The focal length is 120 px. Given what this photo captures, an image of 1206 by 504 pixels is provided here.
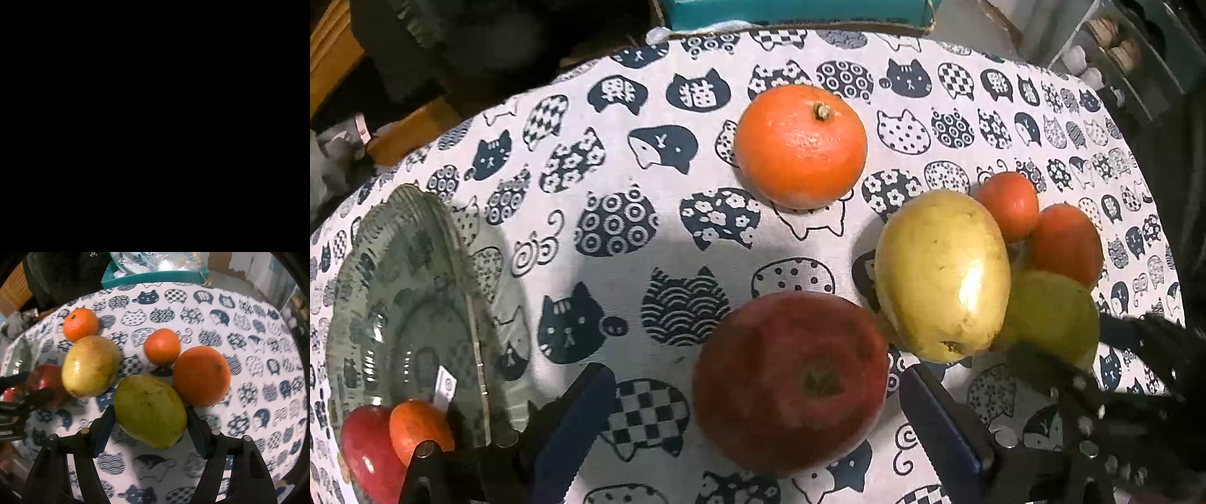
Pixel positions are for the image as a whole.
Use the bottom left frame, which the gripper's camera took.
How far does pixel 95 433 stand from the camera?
0.232ft

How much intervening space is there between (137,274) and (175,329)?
9.90 inches

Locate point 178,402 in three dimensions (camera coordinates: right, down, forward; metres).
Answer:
(0.023, 0.020, 0.092)

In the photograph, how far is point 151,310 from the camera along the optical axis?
0.586ft

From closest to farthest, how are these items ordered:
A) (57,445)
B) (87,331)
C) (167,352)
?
(57,445)
(167,352)
(87,331)

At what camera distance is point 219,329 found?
15.9 centimetres

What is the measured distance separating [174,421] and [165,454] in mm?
62

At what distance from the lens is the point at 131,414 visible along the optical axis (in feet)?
0.285

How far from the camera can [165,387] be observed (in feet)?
0.315

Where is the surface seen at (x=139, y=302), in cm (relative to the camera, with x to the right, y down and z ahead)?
(-1.9, -13.4, 18.3)

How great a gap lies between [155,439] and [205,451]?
0.129 ft

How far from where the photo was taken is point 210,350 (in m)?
0.104

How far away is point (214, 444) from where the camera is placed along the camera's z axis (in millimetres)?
60

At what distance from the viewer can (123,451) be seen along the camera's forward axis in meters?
0.123

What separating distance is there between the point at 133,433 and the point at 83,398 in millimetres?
70

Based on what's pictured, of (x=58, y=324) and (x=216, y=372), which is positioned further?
(x=58, y=324)

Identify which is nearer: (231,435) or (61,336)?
(231,435)
